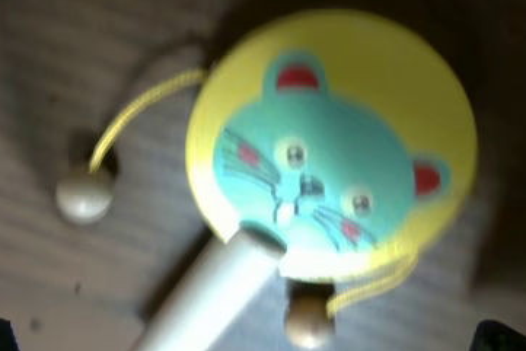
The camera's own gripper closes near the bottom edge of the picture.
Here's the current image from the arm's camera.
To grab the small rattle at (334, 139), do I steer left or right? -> Right
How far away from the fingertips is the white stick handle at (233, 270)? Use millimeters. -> About 15 mm
